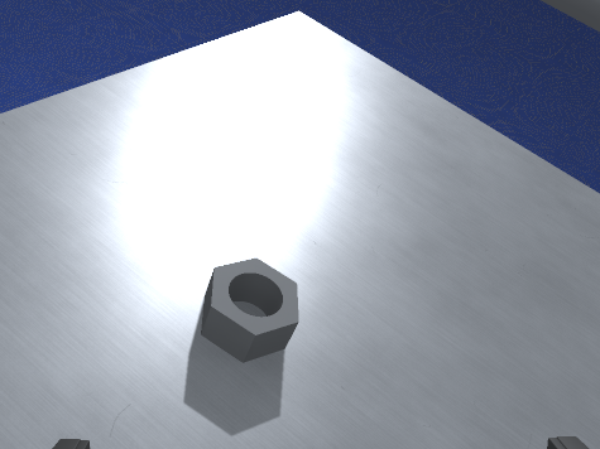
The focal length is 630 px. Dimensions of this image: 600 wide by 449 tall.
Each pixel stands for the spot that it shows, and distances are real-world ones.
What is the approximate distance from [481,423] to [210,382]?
0.13 meters

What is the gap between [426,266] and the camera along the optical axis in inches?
14.14

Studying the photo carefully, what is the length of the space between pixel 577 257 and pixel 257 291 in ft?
0.77

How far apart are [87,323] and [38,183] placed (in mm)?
88

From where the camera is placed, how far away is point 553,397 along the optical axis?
0.32 m

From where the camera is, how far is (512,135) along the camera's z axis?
2.68m

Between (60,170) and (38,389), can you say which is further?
(60,170)

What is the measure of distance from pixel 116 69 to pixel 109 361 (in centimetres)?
200.2

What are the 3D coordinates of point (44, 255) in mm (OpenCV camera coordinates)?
(-113, 14, 279)

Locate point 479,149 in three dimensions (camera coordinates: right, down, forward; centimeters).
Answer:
(13.5, -5.7, 48.0)

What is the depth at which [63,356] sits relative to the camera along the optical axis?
0.811ft

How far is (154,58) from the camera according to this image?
2.22 metres

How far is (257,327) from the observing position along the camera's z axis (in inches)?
10.32

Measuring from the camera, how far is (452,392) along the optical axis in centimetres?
29.8

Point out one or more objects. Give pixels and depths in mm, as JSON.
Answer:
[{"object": "nut", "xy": [255, 291], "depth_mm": 292}]

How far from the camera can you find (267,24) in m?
0.52
